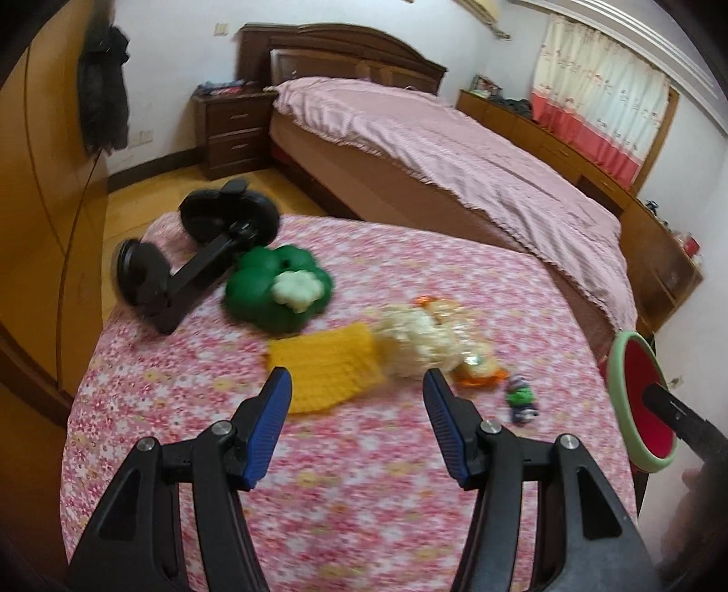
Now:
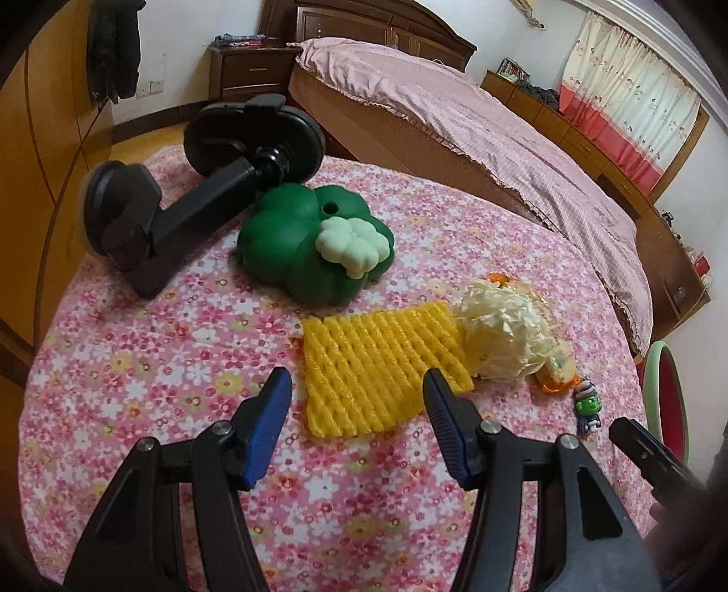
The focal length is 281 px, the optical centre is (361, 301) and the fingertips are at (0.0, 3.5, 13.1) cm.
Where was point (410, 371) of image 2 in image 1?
[339, 372]
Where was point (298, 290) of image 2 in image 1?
[265, 323]
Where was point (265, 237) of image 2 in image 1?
[242, 289]
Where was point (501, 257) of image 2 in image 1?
[435, 281]
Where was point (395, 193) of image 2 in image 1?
[344, 241]
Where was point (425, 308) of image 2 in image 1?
[351, 329]
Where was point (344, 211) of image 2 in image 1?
[295, 265]
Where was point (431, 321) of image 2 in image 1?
[353, 337]
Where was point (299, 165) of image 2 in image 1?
[264, 232]
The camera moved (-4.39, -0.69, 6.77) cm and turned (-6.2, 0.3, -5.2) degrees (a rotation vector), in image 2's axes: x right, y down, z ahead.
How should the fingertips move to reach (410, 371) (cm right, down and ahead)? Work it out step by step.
Same point in image 1: (339, 372)
Lens distortion: small
Corrected for the turn = (339, 372) rotated by (6.2, -0.3, 5.2) degrees = (333, 338)
Parallax in x = 333 − 410 = -77 px
Pixels from centre = 333 − 361 = -28 px
Depth = (focal length × move right − pixels from centre × move ahead) / parallax = (281 × (-4.39) − (-28) × 6.77) / (-77) = (-1233.59 − (-189.56)) / (-77) = -1044.03 / (-77) = 13.6 cm
Right of the camera ≈ 2.5 cm
Down from the camera ≈ 3.5 cm
From the fingertips = (right, down, depth) − fingertips = (2.5, 3.5, 13.6) − (0.0, 3.5, 13.1) = (2.5, 0.0, 0.5) cm
Between the fingers? maybe
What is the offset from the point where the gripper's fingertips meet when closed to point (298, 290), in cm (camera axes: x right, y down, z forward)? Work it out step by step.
Same point in image 1: (265, 323)
Lens distortion: too large to triangulate
Depth by eye ≈ 14.3 cm
Right of the camera = (x − centre x) × depth / focal length = (298 − 361) × 14.3 / 281 = -3.2 cm
Down from the camera = (y − centre y) × depth / focal length = (290 − 301) × 14.3 / 281 = -0.6 cm
From the fingertips = (right, down, depth) − fingertips = (-3.2, -0.6, 14.3) − (0.0, 3.5, 13.1) = (-3.2, -4.1, 1.2) cm
Between the fingers? no
